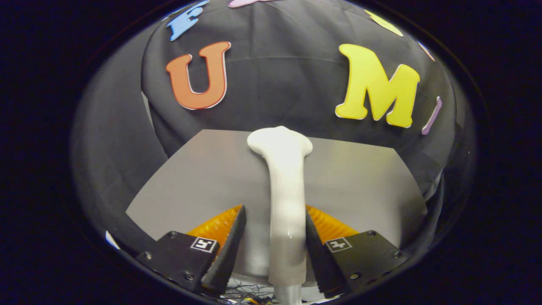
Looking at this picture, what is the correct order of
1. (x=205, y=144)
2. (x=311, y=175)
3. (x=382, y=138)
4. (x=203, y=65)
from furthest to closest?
(x=382, y=138) → (x=203, y=65) → (x=205, y=144) → (x=311, y=175)

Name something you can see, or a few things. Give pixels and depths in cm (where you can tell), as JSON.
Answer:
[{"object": "grey table", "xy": [203, 177], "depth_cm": 15.4}, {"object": "white garment steamer", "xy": [287, 186]}]

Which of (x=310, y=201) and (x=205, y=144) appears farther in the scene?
(x=205, y=144)

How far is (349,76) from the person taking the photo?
28.3 centimetres

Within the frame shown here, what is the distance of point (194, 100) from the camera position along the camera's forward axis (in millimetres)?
370

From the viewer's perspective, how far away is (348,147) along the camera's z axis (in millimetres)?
215

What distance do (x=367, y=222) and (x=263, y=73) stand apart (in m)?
0.426

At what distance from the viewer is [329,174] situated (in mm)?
165

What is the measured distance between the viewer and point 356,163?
18.0cm

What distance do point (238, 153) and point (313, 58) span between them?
0.349 meters

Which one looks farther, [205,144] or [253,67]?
[253,67]

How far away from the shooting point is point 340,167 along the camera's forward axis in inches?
6.87

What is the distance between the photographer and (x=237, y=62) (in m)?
0.293

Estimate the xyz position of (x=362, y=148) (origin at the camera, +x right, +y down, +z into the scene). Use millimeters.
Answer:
(161, -12, 214)

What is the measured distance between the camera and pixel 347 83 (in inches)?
11.95

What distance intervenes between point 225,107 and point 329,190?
397 mm

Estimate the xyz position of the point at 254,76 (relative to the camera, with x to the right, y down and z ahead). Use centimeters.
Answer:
(-5.7, -25.4, 32.3)

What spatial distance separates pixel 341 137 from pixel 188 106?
550 millimetres
